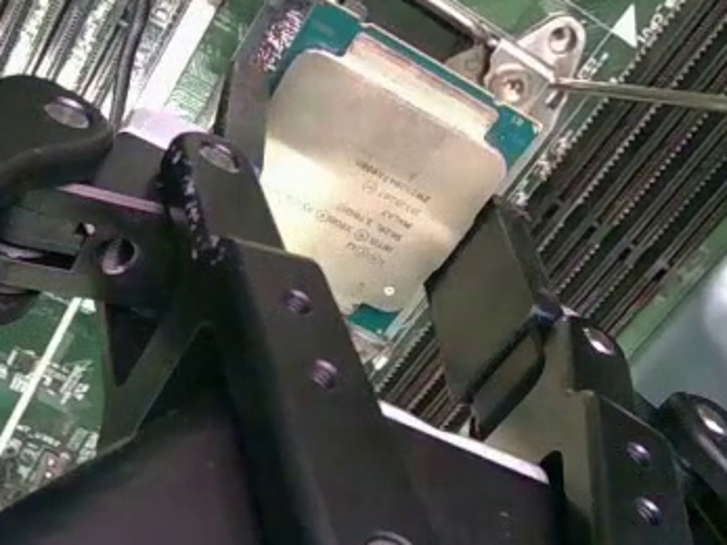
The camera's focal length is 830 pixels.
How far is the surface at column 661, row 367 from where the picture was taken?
19.9cm
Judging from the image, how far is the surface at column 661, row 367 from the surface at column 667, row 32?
7.7cm
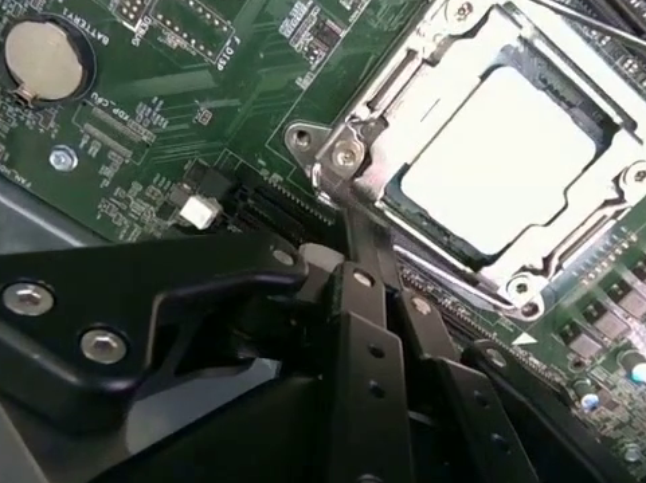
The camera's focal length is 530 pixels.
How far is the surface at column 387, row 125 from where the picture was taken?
14.7cm
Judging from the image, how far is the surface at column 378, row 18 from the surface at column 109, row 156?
8.6cm
